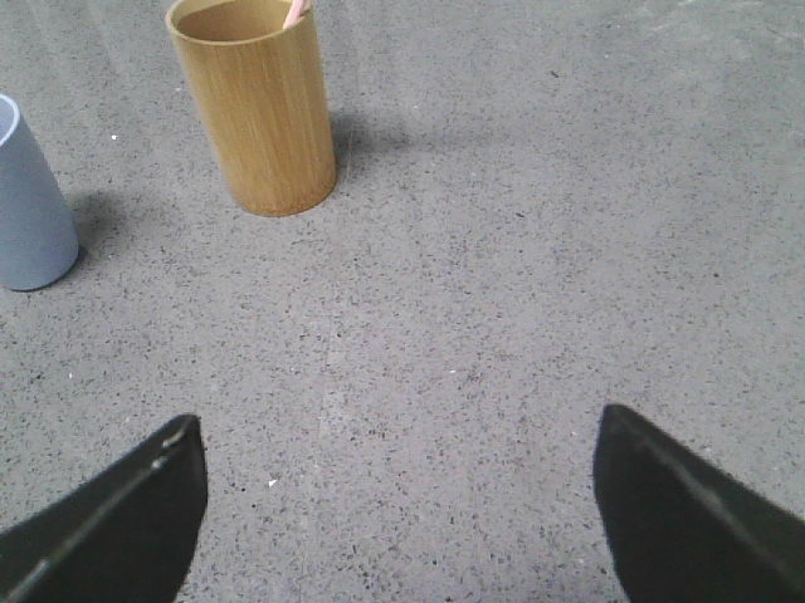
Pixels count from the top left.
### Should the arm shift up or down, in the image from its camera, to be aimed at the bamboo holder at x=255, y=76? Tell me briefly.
Nudge it up.

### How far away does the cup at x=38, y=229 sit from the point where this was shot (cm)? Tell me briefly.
Roughly 37.1 cm.

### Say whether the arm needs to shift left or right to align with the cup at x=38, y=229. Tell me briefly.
The cup at x=38, y=229? left.

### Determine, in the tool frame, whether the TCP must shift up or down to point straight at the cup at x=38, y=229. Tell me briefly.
The gripper should go down.

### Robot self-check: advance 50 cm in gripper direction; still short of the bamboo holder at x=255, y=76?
No.

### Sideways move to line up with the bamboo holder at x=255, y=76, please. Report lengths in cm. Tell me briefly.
8.5 cm to the left, roughly.

